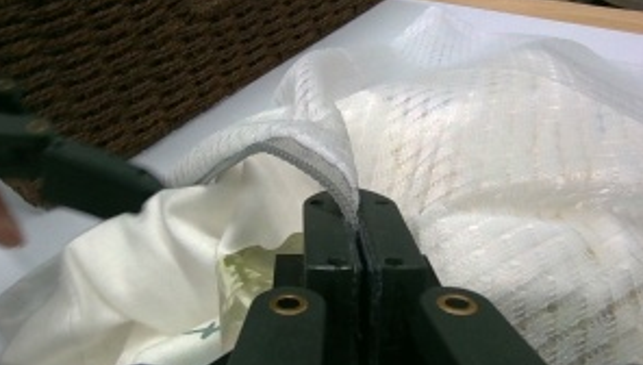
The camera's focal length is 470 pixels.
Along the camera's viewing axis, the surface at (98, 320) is 13.0cm out.
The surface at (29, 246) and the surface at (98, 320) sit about 16.3cm from each other.
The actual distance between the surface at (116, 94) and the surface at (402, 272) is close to 26.3cm.
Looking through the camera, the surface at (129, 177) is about 15.7cm away.
